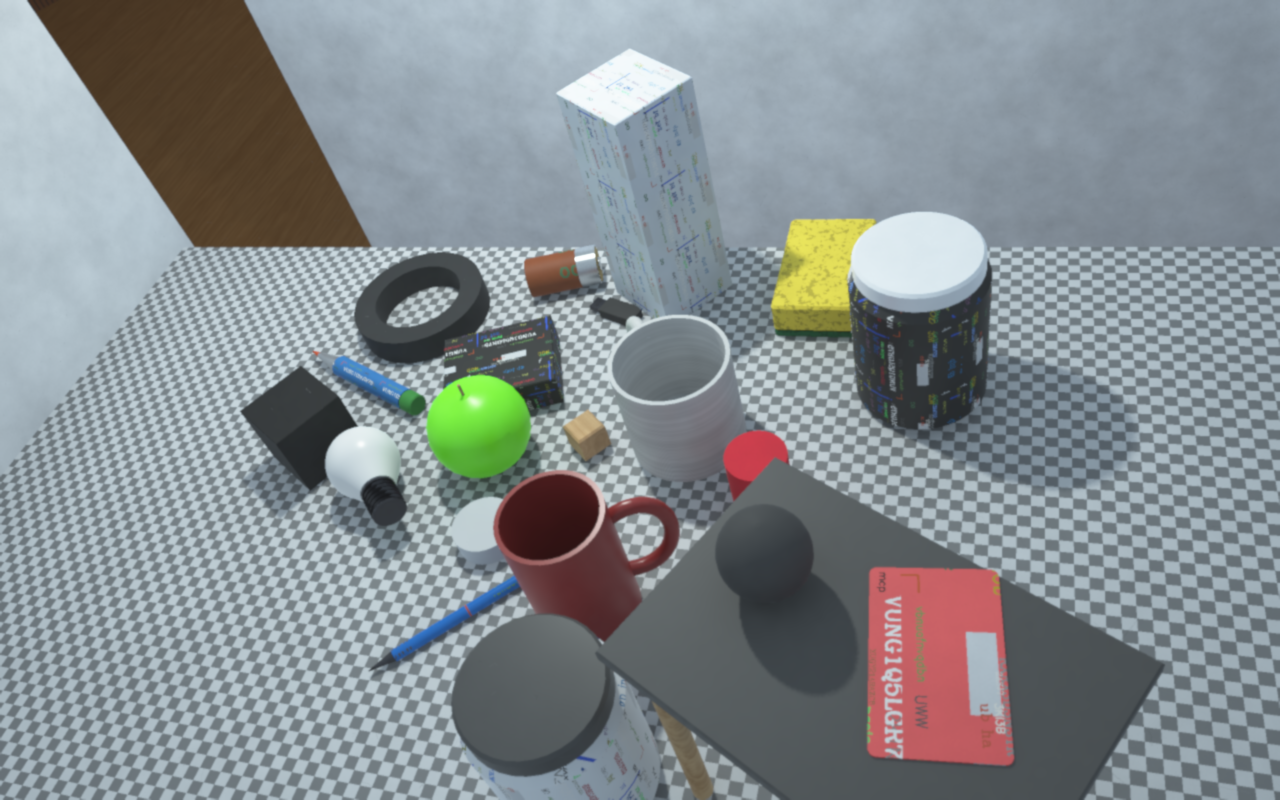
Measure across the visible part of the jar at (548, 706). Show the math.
Real span ≈ 9.2 cm
Edges: (451, 706), (638, 706)
Span in the image = 638 − 451 = 187 px
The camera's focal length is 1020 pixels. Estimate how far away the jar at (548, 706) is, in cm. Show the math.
Distance = focal length × real span ÷ span in the image = 1020 × 9.2 ÷ 187 = 50.2 cm
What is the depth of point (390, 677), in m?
0.65
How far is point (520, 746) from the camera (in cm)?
47.5
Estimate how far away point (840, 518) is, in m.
0.47
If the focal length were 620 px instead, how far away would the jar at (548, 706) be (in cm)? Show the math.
Distance = focal length × real span ÷ span in the image = 620 × 9.2 ÷ 187 = 30.5 cm
